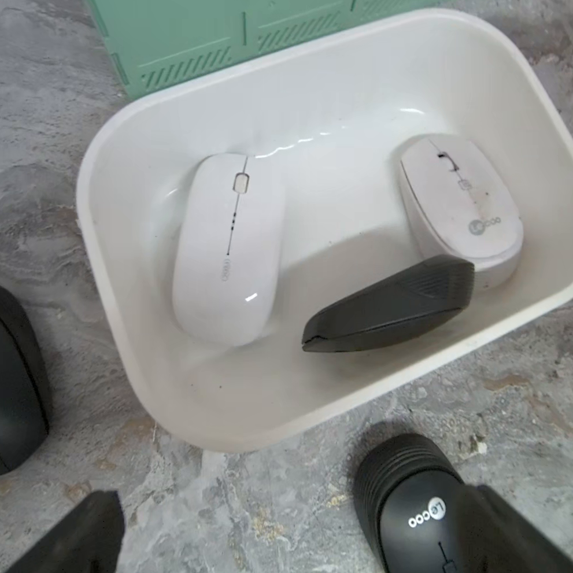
Question: How far in front of the end effector tip, along its axis, is the glossy mouse?
Answer: 5.2 inches

Question: What horizontal-and-vertical displacement aligns the gripper with the glossy mouse?
Answer: 1.3 inches left / 0.3 inches up

